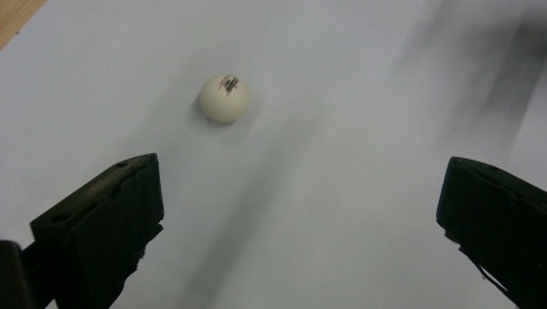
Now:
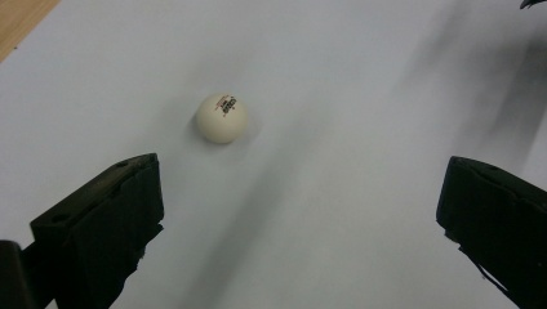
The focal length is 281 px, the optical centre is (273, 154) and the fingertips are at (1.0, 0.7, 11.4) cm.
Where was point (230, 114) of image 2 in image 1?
[233, 93]
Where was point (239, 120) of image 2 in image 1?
[241, 100]
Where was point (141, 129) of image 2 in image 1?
[144, 112]
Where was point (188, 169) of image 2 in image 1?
[192, 150]
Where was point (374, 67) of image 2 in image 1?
[369, 51]
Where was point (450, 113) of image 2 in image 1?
[442, 99]
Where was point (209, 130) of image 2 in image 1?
[212, 110]
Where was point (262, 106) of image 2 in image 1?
[262, 87]
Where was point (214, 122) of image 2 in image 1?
[218, 102]
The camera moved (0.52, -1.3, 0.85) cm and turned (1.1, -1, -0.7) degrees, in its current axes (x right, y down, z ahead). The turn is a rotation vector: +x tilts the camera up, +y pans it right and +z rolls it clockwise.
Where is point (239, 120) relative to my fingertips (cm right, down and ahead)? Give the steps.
Same point in image 1: (241, 100)
Lens distortion: small
With the camera's turn undone = (241, 100) rotated by (-1.1, 1, 0.7) degrees = (247, 105)
Shift in y = 105 - 120 = -15 px
Pixels from centre = 105 - 154 = -49 px
Depth = (focal length × move down - pixels from centre × move ahead) / shift = (281 × (-1.3) - (-49) × 0.85) / (-15) = (-365.3 - (-41.65)) / (-15) = -323.65 / (-15) = 21.6 cm
Right of the camera = (x - centre x) × depth / focal length = (239 - 273) × 21.6 / 281 = -2.6 cm
Down from the camera = (y - centre y) × depth / focal length = (120 - 154) × 21.6 / 281 = -2.6 cm
From the fingertips = (right, down, depth) - fingertips = (-2.6, -2.6, 21.6) - (1.0, 0.7, 11.4) = (-3.6, -3.3, 10.2) cm
Is that point where the fingertips would close? no
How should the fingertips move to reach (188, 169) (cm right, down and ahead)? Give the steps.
Same point in image 1: (192, 150)
Lens distortion: small
With the camera's turn undone = (192, 150) rotated by (-1.1, 1, 0.7) degrees = (197, 154)
Shift in y = 154 - 169 = -15 px
Pixels from centre = 154 - 154 = 0 px
Depth = (focal length × move down - pixels from centre × move ahead) / shift = (281 × (-1.3) - 0 × 0.85) / (-15) = (-365.3 - 0) / (-15) = -365.3 / (-15) = 24.4 cm
Right of the camera = (x - centre x) × depth / focal length = (188 - 273) × 24.4 / 281 = -7.4 cm
Down from the camera = (y - centre y) × depth / focal length = (169 - 154) × 24.4 / 281 = 1.3 cm
From the fingertips = (right, down, depth) - fingertips = (-7.4, 1.3, 24.4) - (1.0, 0.7, 11.4) = (-8.4, 0.6, 13.0) cm
Is that point where the fingertips would close? no
